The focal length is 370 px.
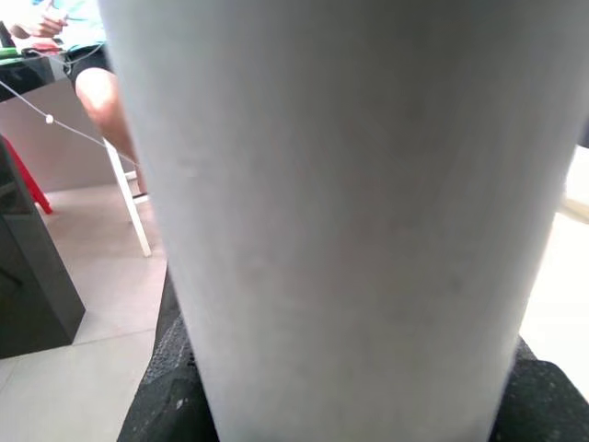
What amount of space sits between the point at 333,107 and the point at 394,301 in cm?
2.6

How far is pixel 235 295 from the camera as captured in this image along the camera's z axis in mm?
53

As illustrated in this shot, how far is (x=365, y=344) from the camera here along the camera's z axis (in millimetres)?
52

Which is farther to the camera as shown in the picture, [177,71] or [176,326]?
[176,326]

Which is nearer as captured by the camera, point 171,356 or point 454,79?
point 454,79

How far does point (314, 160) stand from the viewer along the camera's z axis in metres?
0.04

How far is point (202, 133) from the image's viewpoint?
45 millimetres

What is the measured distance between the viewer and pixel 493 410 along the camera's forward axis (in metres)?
0.06

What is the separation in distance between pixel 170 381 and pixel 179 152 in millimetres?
38

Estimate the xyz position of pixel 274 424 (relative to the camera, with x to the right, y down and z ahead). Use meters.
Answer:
(-0.003, 0.033, 0.059)

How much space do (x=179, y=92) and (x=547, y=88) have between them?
0.04 meters

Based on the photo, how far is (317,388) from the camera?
0.187 ft

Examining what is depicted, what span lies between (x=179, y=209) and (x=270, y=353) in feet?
0.08

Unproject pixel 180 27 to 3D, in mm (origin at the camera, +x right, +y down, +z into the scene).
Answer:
(-12, -20, 40)

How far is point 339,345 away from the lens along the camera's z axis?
0.173 feet

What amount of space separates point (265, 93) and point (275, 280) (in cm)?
2.4

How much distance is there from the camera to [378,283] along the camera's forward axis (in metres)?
0.05

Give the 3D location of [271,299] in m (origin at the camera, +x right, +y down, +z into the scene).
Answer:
(-0.003, 0.012, 0.052)

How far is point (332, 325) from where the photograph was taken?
0.05 metres

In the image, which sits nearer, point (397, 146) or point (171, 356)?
point (397, 146)
